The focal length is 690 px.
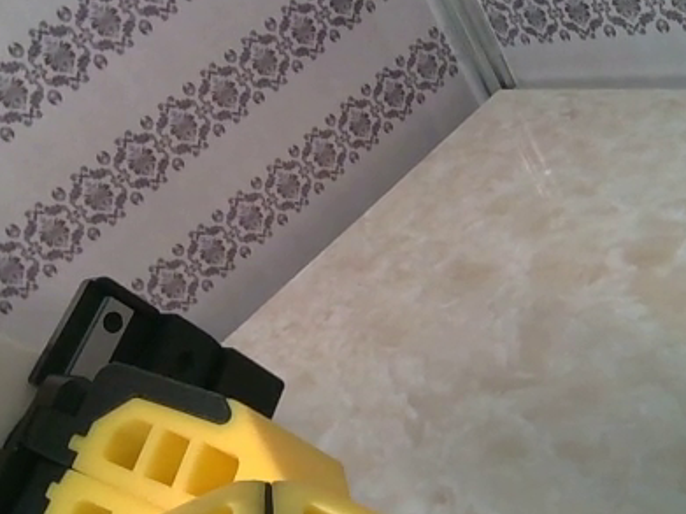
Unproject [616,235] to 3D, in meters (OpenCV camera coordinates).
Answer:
(0.214, -0.017, 0.569)

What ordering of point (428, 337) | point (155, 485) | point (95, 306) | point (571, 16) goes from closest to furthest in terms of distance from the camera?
point (155, 485) → point (95, 306) → point (428, 337) → point (571, 16)

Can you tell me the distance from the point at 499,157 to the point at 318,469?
65.8cm

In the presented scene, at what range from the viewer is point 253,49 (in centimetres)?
76.5

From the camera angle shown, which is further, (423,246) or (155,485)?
(423,246)

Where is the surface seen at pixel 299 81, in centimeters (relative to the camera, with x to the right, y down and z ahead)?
(-5.2, -20.3, 80.0)

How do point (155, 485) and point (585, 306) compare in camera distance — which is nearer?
point (155, 485)

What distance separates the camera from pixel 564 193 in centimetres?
64.5

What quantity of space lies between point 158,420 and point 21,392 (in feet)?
0.178

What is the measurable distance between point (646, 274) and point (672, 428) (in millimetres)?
137

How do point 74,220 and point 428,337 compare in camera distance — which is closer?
point 428,337

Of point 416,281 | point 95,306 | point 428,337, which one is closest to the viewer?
point 95,306

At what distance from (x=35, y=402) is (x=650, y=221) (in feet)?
1.669

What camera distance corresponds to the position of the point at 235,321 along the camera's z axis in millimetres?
814

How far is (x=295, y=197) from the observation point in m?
0.829

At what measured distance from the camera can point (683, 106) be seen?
2.146 feet

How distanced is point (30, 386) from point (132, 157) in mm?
578

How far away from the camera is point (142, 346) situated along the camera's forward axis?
0.633ft

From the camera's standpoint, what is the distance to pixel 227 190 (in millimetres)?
783

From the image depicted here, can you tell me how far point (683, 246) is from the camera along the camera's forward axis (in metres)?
0.522

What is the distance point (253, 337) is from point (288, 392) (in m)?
0.117

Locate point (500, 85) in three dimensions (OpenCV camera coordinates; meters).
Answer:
(0.201, -0.221, 0.915)

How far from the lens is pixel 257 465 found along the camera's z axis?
0.132m
